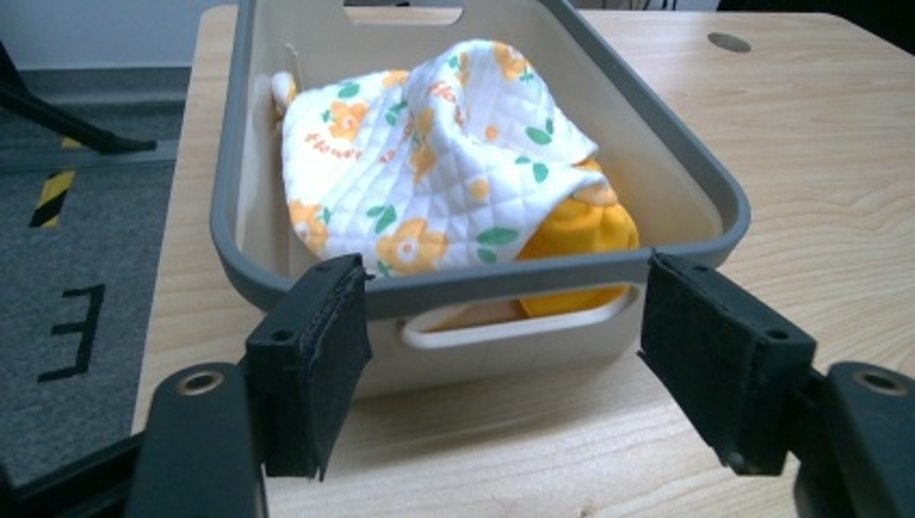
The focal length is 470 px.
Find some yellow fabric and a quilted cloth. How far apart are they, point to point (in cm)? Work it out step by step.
Yellow fabric: at (583, 229), depth: about 18.6 cm
Quilted cloth: at (432, 152), depth: about 18.0 cm
Offset across the image: about 6.6 cm
Depth offset = 18.6 - 18.0 = 0.6 cm
Straight-line distance = sqrt(offset across the image^2 + depth offset^2) = sqrt(6.6^2 + 0.6^2) = 6.6 cm
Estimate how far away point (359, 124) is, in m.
0.24
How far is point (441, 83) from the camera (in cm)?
18.5
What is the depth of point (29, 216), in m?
1.00
